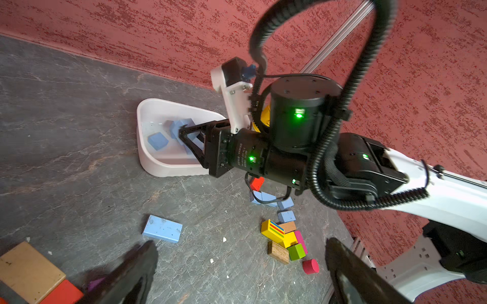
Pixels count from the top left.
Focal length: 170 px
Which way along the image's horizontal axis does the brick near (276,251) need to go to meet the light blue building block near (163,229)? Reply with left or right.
Left
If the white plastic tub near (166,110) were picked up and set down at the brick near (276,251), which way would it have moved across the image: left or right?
Right
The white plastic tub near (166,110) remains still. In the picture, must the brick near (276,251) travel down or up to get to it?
Up
